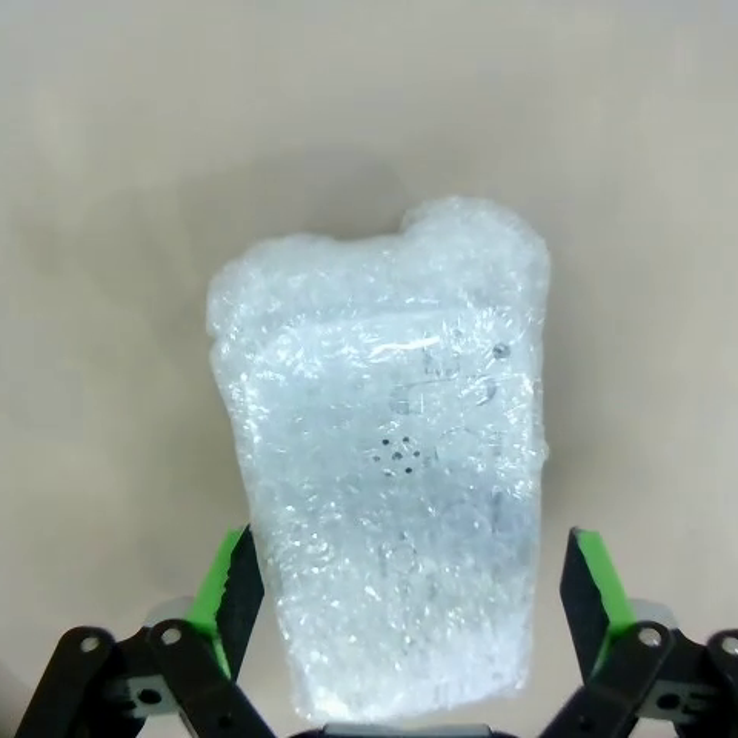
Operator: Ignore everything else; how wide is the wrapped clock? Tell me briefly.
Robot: Around 7.6 centimeters across.
